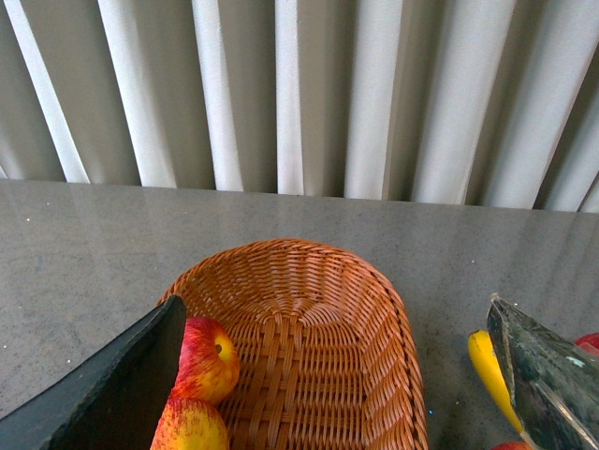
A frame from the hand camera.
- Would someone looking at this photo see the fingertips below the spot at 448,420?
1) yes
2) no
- 2)
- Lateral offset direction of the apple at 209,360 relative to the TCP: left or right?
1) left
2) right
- 1)
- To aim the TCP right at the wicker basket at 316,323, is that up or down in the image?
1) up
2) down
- 2)
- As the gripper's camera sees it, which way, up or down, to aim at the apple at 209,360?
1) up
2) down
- 2)
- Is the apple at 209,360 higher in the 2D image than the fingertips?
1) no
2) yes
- 1)
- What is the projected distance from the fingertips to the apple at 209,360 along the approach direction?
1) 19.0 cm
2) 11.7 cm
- 2)
